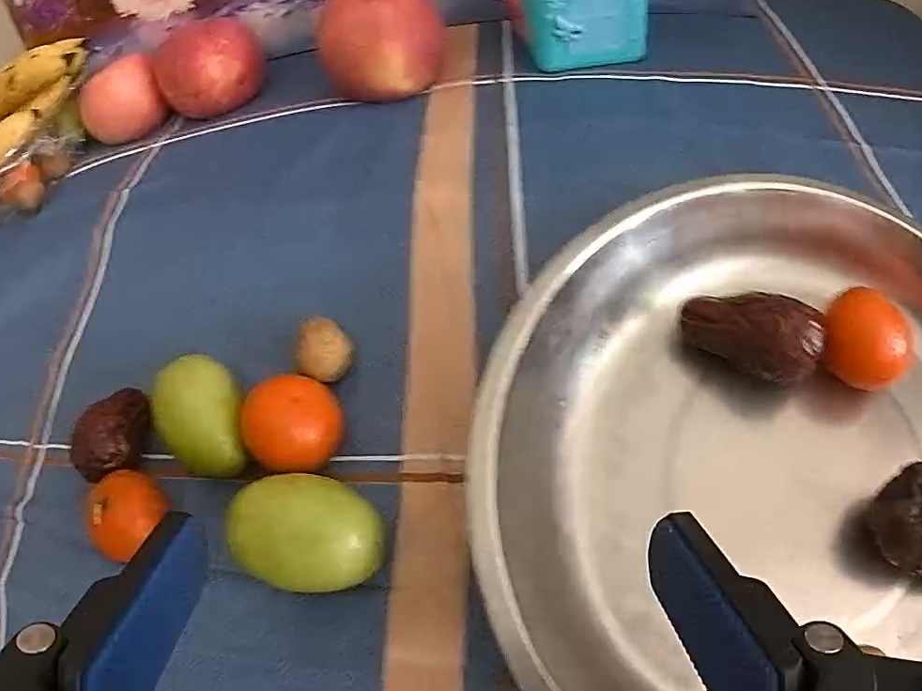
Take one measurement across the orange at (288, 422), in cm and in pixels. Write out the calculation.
True size ≈ 3.7 cm
Endpoints: (240, 422), (344, 422)
Size in pixels = 344 - 240 = 104 px
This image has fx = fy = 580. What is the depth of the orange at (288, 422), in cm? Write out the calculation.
Depth = focal length * true size / size in pixels = 580 * 3.7 / 104 = 20.6 cm
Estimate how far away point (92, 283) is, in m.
0.292
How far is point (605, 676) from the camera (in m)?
0.142
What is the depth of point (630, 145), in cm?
25.3
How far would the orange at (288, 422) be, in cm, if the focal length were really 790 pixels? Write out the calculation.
Depth = focal length * true size / size in pixels = 790 * 3.7 / 104 = 28.1 cm
